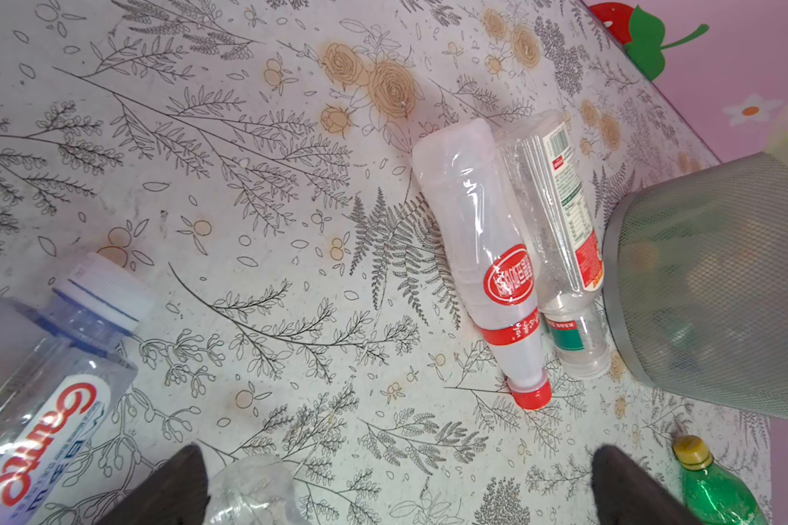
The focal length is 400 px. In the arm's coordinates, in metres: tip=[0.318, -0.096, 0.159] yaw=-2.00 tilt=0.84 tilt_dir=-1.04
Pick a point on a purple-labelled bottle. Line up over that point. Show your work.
Purple-labelled bottle: pixel (6, 421)
Spot straight below the gripper: (251, 387)
Offset right in the picture: about -0.089 m
Offset up in the picture: about 0.003 m
Picture right, in the arm's axes = (cos(yaw), sin(yaw)) = (cos(-2.00), sin(-2.00)) = (-0.416, -0.909)
Picture up, in the arm's axes = (-sin(yaw), cos(yaw)) = (0.909, -0.416)
Move = offset right * picture right + offset up * picture up = -0.089 * (-0.416, -0.909) + 0.003 * (0.909, -0.416) = (0.040, 0.080) m
New position = tip + move = (0.318, -0.096) + (0.040, 0.080) = (0.358, -0.016) m
Length of the move = sqrt(0.040^2 + 0.080^2) = 0.089 m
Lined up before the move (within 0.02 m)? 0.089 >= 0.02, so no
